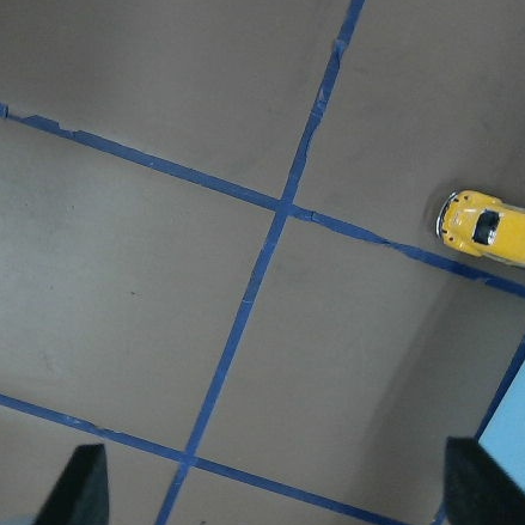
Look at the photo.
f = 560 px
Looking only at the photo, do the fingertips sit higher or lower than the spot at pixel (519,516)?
higher
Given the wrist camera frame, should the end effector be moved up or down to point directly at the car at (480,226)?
up
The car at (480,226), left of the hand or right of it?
right
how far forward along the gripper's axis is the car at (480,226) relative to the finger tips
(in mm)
272 millimeters
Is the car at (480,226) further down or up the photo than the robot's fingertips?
up
